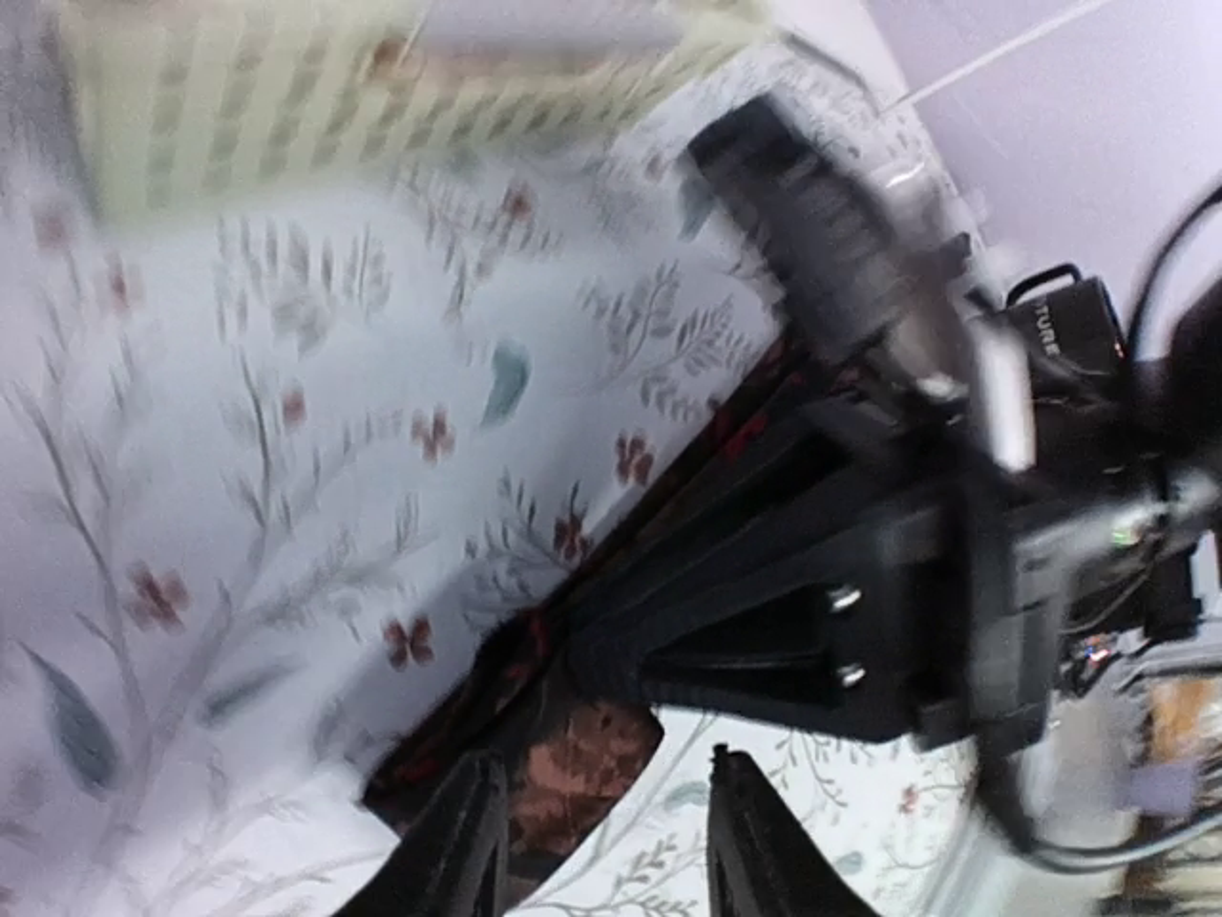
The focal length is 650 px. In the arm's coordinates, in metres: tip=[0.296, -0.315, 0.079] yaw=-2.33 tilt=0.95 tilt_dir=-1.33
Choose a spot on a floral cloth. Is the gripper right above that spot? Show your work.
Floral cloth: at (319, 430)
Where the gripper would land: (459, 737)
Gap right in the image ≈ -0.035 m
Gap up in the image ≈ 0.072 m
Image right, in the arm's axes = (cos(yaw), sin(yaw)) = (cos(-2.33), sin(-2.33)) = (-0.688, -0.725)
Image up, in the arm's axes = (-sin(yaw), cos(yaw)) = (0.725, -0.688)
Move = gap right × image right + gap up × image up = -0.035 × (-0.688, -0.725) + 0.072 × (0.725, -0.688) = (0.076, -0.024) m
Target = tip + move = (0.296, -0.315) + (0.076, -0.024) = (0.372, -0.339) m
Length of the move = √(0.076² + (-0.024)²) = 0.080 m
Lined up (within 0.02 m)? 0.080 ≥ 0.02, so no
